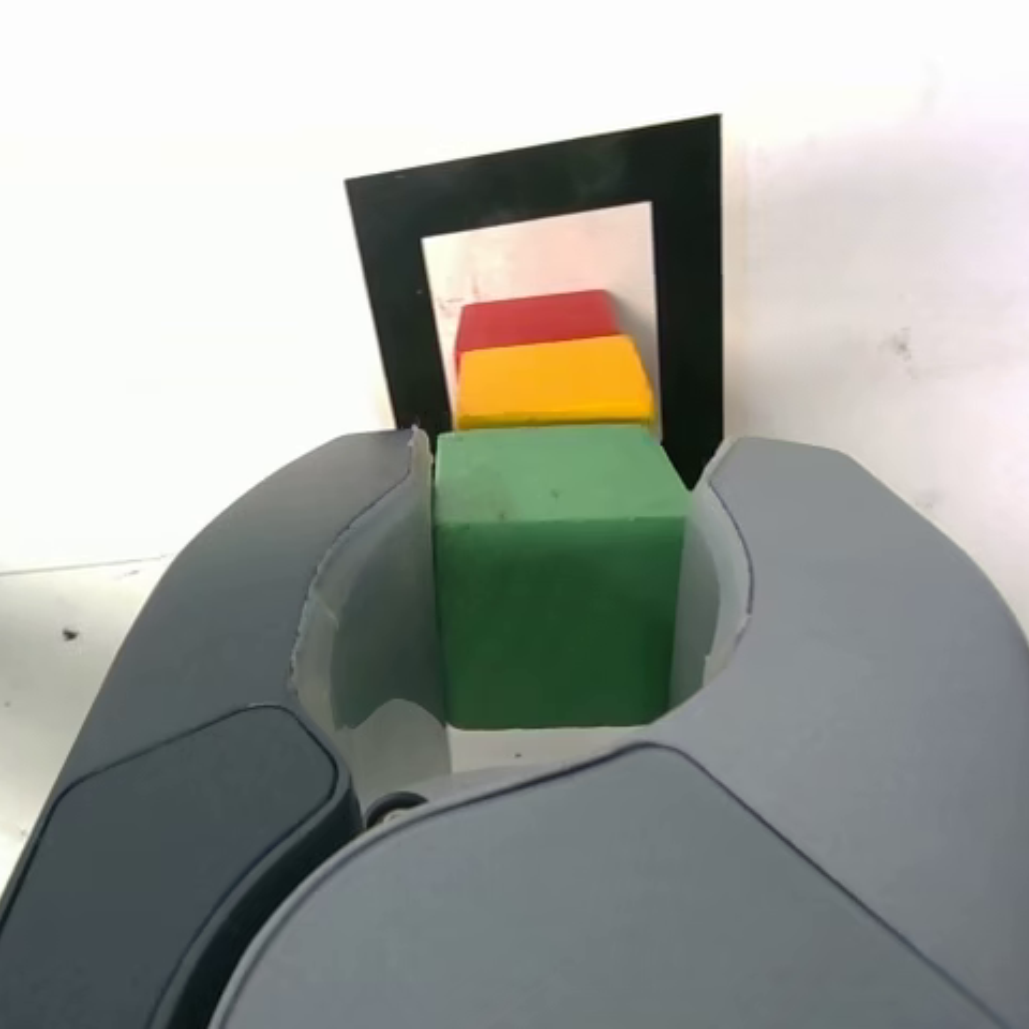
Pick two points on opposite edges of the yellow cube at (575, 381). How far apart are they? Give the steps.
True size ≈ 4.0 cm
Endpoints: (458, 384), (647, 380)
Apparent size = √((647 - 458)² + (384 - 380)²) = 189 px
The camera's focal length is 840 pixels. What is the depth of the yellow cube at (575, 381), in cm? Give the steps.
Distance = focal length · true size / apparent size = 840 · 4.0 / 189 = 17.8 cm
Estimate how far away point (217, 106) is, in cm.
21.6
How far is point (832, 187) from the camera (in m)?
0.213
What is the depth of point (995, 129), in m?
0.204
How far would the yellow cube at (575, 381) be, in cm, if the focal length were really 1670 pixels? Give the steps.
Distance = focal length · true size / apparent size = 1670 · 4.0 / 189 = 35.3 cm
